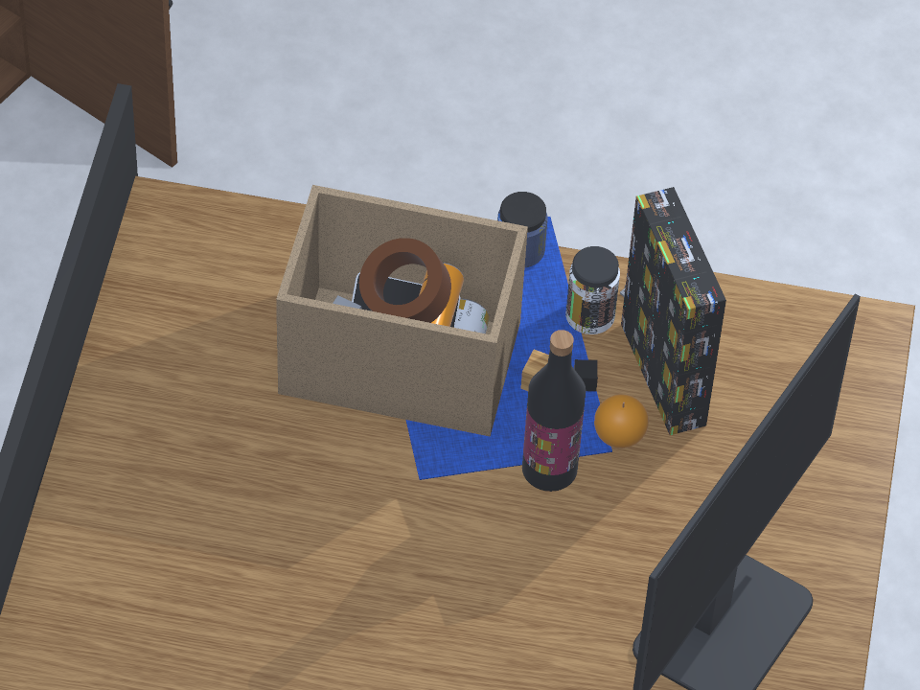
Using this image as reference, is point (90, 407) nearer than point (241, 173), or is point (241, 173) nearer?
point (90, 407)

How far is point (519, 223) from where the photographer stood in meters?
4.845

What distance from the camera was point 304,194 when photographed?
19.185 feet

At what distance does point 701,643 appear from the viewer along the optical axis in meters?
4.561

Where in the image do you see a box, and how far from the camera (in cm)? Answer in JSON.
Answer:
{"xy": [672, 310], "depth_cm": 459.9}

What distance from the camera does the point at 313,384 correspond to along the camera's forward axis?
4.746 m

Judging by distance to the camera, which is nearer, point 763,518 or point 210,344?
point 763,518

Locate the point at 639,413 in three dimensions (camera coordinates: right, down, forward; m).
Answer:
(0.244, 0.093, 4.707)

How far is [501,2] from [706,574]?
201.0 centimetres

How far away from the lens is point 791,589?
15.137ft

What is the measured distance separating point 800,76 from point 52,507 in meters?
1.911

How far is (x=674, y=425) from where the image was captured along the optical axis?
4748 mm

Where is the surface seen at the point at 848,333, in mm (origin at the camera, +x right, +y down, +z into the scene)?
(492, -15, 4381)

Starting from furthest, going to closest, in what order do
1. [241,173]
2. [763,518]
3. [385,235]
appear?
[241,173]
[385,235]
[763,518]

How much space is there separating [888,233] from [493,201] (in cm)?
66.9

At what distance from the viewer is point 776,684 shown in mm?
4540

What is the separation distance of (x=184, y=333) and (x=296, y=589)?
1.476 ft

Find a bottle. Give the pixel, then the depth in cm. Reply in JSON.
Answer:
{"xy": [554, 419], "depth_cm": 456.3}

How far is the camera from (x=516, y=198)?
191.78 inches
